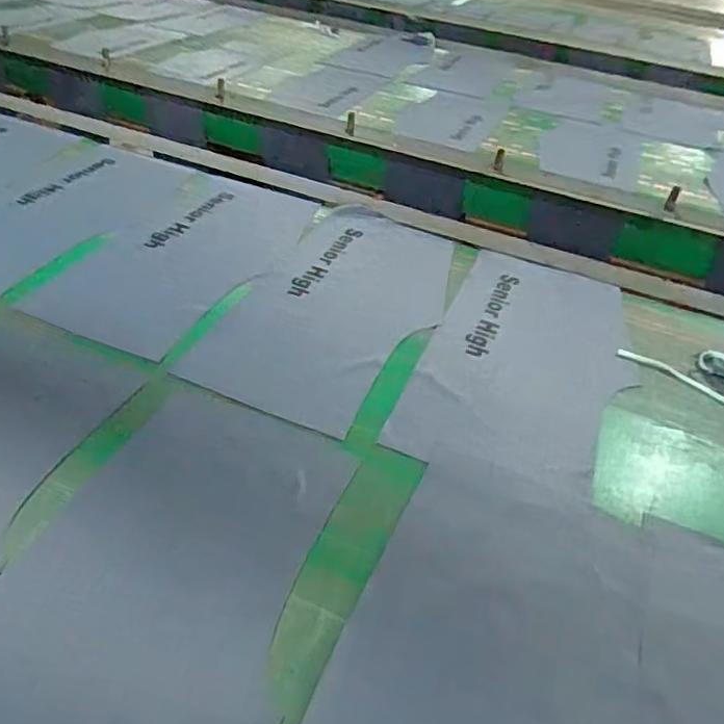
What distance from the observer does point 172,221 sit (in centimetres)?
124.8

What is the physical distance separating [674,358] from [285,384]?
2.242 feet

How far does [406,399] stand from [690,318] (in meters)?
0.657

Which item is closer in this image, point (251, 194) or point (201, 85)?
point (251, 194)

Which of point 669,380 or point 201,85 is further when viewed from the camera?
point 201,85

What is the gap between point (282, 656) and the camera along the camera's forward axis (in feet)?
2.034

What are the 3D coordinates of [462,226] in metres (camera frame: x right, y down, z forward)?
(0.226, -0.309, 1.368)

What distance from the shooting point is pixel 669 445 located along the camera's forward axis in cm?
90.6

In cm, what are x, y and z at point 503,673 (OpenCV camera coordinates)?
(14.8, 32.6, 64.2)

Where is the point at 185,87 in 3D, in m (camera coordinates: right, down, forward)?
(-0.609, -0.947, 2.025)

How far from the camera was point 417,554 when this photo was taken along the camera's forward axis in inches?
28.04

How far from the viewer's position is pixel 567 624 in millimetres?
680

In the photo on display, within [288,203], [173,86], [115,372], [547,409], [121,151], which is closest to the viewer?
[547,409]

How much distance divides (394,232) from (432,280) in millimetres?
185

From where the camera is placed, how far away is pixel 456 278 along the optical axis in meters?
1.201

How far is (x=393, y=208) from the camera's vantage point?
4.561 feet

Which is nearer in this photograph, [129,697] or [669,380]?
[129,697]

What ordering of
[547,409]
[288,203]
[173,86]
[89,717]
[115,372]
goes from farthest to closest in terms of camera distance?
[173,86], [288,203], [115,372], [547,409], [89,717]

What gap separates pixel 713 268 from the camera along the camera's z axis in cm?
170.3

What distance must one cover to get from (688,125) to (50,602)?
2710 millimetres

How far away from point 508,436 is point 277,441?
0.333 meters

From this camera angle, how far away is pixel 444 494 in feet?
2.550

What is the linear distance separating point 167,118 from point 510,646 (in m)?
1.946
